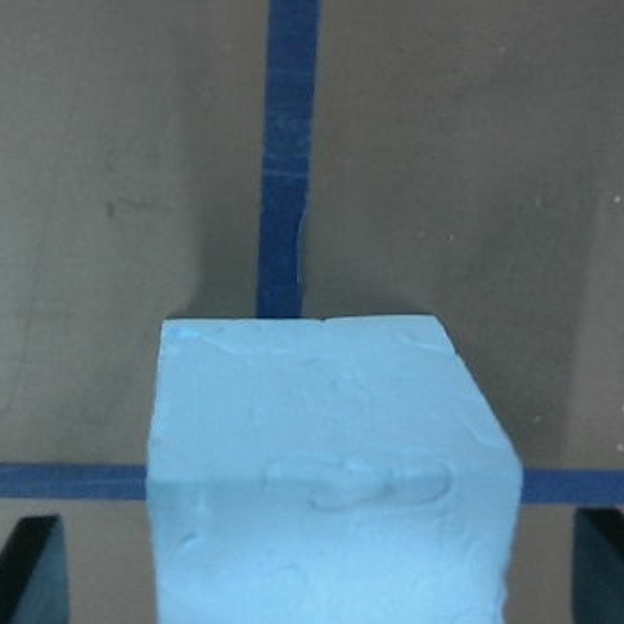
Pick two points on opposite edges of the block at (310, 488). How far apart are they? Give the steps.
Actual size ≈ 5.8 cm
Endpoints: (148, 488), (518, 488)
Size in pixels = 518 - 148 = 370 px
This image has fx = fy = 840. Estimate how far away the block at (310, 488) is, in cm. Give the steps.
Distance = focal length · actual size / size in pixels = 840 · 5.8 / 370 = 13.2 cm
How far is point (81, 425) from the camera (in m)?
0.192
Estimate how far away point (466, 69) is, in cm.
16.9
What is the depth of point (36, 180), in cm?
17.4
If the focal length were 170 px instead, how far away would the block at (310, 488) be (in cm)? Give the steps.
Distance = focal length · actual size / size in pixels = 170 · 5.8 / 370 = 2.7 cm
